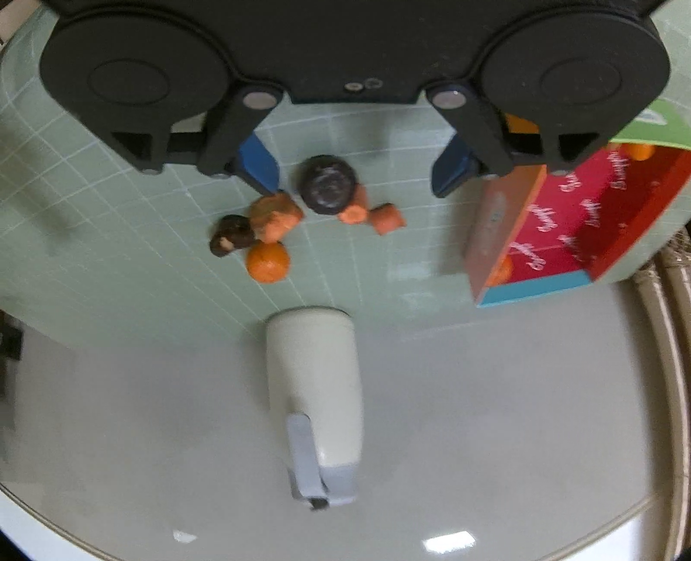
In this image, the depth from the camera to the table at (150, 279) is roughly 31 cm.
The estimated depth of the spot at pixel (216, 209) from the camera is 23 cm.
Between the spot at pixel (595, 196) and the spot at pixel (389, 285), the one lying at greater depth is the spot at pixel (389, 285).
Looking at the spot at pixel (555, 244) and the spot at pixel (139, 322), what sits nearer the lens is the spot at pixel (555, 244).
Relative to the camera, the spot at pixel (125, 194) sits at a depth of 19 cm.
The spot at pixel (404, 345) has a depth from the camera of 54 cm.
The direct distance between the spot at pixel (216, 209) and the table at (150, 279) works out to 16 cm.
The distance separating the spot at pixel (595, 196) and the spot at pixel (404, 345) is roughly 39 cm.
